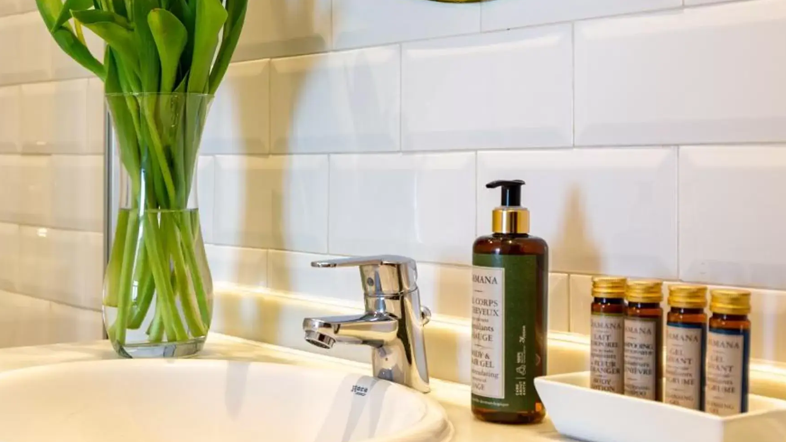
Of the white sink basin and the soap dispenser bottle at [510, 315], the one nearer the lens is the soap dispenser bottle.
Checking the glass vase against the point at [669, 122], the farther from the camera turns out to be the glass vase.
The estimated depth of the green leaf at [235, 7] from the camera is 1.66 m.
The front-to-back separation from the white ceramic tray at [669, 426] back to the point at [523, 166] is 0.26 m.
